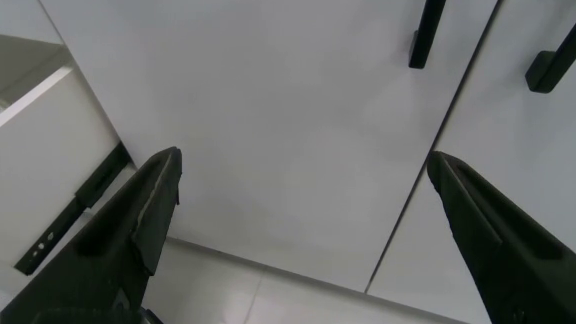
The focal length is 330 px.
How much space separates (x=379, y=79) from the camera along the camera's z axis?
271 mm

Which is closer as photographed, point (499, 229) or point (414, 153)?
point (499, 229)

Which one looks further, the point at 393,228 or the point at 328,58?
the point at 393,228

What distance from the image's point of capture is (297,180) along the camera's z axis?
40.9cm

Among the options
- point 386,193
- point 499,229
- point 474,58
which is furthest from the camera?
point 386,193

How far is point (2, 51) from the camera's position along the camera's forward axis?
0.399 m

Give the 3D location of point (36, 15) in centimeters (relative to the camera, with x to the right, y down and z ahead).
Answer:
(-27.0, -15.7, 34.9)

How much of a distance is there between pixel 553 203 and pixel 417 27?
224 mm

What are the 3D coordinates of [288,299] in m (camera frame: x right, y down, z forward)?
(0.001, 0.294, 0.695)

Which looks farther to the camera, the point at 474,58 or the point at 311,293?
the point at 311,293

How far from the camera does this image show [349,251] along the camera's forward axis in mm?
492

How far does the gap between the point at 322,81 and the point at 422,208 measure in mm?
188

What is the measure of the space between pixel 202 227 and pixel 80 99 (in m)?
0.300

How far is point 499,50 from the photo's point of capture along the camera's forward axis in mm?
232

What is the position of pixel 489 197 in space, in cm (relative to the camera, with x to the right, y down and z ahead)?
(6.0, 1.1, 9.7)

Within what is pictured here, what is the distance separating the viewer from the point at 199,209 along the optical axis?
1.863 feet

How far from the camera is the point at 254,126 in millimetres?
367

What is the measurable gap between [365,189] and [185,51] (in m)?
0.241

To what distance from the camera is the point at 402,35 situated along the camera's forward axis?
0.783 ft

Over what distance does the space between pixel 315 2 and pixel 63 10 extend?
27.0cm

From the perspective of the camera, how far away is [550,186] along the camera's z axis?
299mm

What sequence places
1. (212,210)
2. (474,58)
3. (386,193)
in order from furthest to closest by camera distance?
(212,210), (386,193), (474,58)

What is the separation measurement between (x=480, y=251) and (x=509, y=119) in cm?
21.9
